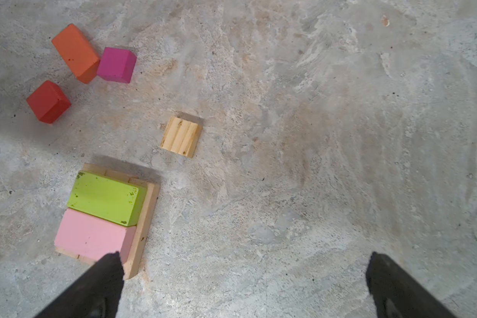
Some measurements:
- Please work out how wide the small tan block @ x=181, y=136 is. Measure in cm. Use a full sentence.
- The width across the small tan block @ x=181, y=136 works out to 3.3 centimeters.
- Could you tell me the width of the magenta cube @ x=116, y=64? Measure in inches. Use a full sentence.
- The magenta cube @ x=116, y=64 has a width of 1.3 inches.
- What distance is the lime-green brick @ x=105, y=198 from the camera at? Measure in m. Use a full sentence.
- The camera sees the lime-green brick @ x=105, y=198 at a depth of 0.219 meters.
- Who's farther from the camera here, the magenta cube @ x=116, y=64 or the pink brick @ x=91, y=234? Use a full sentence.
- Between the magenta cube @ x=116, y=64 and the pink brick @ x=91, y=234, the one lying at greater depth is the magenta cube.
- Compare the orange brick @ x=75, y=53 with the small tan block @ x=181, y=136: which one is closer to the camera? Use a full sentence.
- Of the orange brick @ x=75, y=53 and the small tan block @ x=181, y=136, the shallower in depth is the small tan block.
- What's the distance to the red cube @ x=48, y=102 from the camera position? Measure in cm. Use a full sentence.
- From where the picture was taken, the red cube @ x=48, y=102 is about 26.7 centimeters away.
